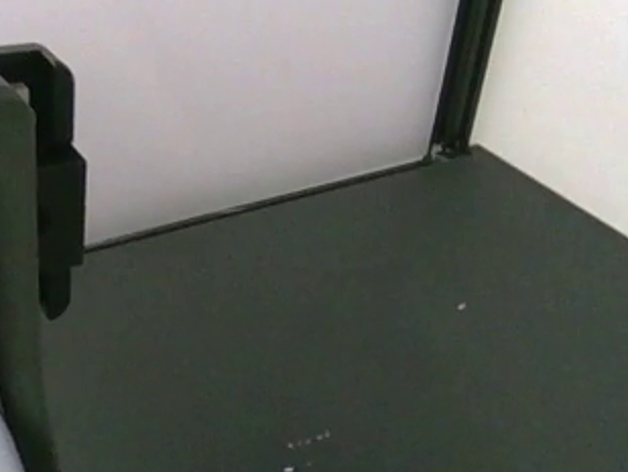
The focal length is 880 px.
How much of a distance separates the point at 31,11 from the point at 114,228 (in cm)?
23.1

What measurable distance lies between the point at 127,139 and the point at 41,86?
2.001ft

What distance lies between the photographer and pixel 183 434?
576mm

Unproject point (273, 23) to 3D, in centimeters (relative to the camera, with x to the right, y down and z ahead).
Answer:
(-3.9, -18.8, 79.7)

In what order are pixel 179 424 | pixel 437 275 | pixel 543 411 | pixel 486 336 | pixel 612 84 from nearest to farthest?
pixel 179 424, pixel 543 411, pixel 486 336, pixel 437 275, pixel 612 84

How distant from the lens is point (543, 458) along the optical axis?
1.983 feet

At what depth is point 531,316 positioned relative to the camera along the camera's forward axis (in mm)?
731

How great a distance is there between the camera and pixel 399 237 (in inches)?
31.69

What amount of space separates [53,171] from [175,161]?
2.116 feet

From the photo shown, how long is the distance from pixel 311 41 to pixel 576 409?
1.282 feet

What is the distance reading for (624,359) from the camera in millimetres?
701

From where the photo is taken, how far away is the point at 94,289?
2.266ft

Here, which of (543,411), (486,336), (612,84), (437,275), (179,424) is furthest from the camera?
(612,84)

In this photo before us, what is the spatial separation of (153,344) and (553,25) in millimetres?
480

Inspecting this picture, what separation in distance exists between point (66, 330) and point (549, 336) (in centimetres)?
36.1

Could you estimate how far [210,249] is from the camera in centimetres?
75.7

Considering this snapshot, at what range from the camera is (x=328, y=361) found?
25.77 inches

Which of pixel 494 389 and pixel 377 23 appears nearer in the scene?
pixel 494 389

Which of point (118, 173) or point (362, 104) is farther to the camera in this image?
point (362, 104)

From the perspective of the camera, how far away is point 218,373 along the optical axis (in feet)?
2.07

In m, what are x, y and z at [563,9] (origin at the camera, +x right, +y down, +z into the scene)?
(0.213, -0.200, 0.856)

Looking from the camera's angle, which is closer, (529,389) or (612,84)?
(529,389)

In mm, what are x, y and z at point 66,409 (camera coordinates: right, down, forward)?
(-167, 119, 578)
